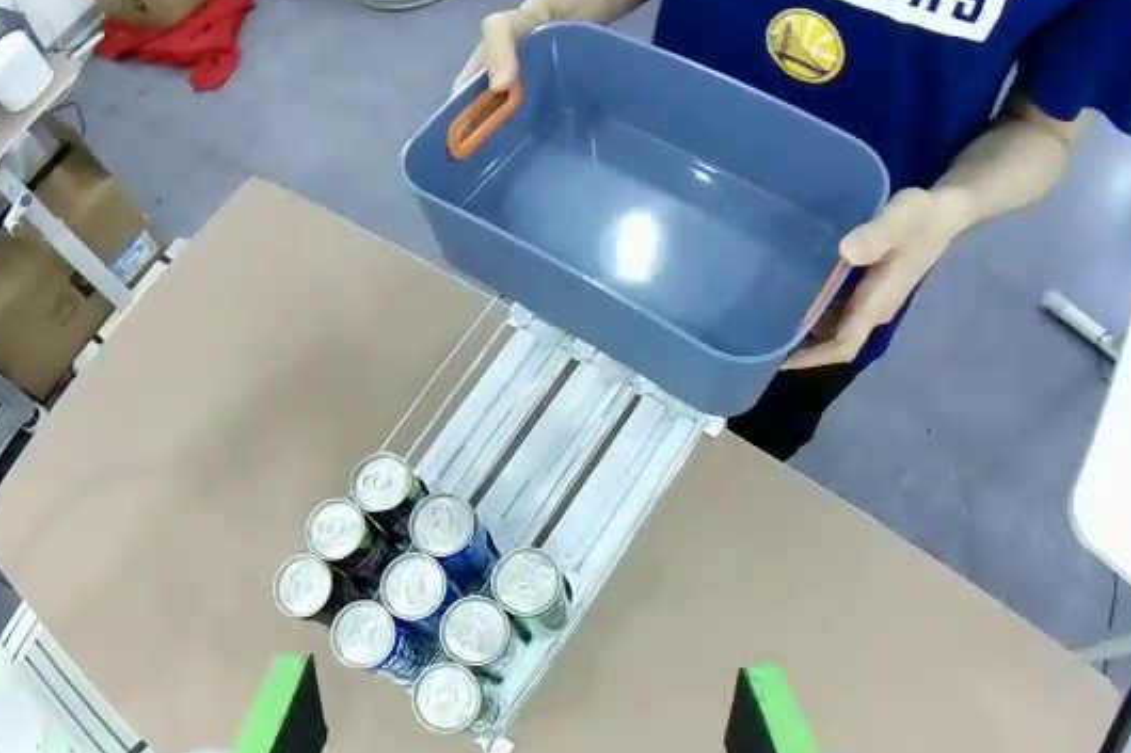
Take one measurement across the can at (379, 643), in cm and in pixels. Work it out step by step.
Physical size: about 4.4 cm
Endpoints: (362, 669), (395, 621)
Apparent size = sqrt((395 - 362)^2 + (669 - 621)^2) = 58 px
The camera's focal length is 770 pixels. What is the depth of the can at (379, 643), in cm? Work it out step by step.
Distance from the camera = focal length * physical size / apparent size = 770 * 4.4 / 58 = 58.4 cm
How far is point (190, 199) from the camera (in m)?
2.062
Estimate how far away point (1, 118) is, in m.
1.330
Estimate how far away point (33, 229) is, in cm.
168.5
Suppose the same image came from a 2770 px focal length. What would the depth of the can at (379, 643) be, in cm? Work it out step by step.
Distance from the camera = focal length * physical size / apparent size = 2770 * 4.4 / 58 = 210.1 cm
